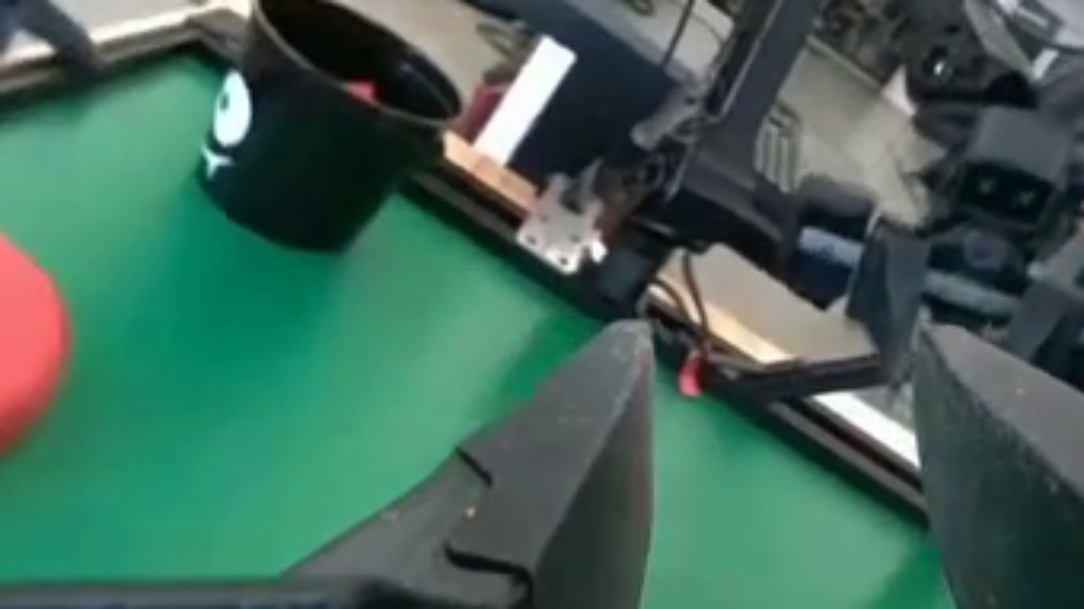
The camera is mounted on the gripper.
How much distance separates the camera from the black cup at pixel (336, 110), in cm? 59
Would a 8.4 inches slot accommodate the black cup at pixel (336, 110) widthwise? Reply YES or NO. YES
